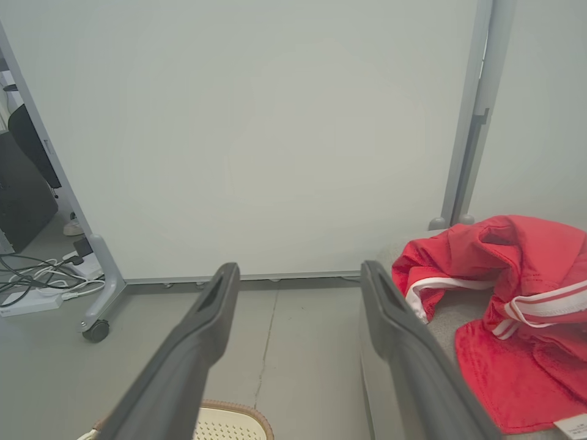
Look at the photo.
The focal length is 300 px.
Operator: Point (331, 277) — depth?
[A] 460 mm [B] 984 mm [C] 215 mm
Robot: B
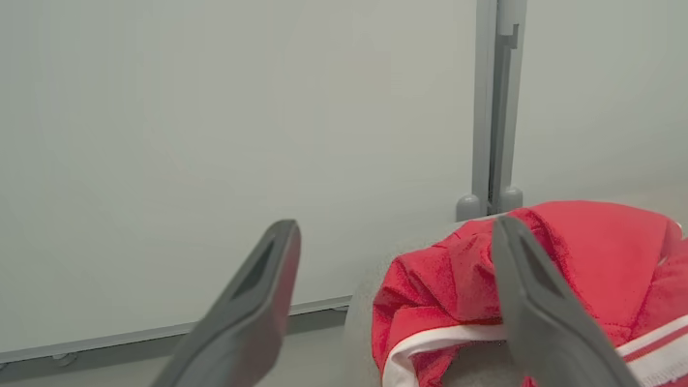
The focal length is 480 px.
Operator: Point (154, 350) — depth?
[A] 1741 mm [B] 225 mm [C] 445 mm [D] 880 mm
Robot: D
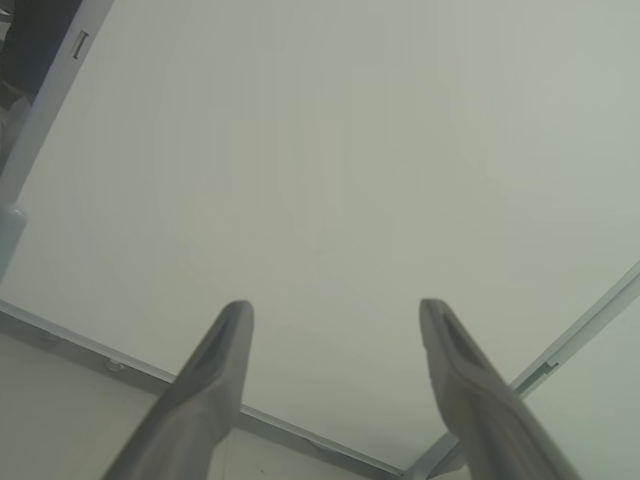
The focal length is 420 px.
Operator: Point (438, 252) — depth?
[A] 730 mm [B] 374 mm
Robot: A
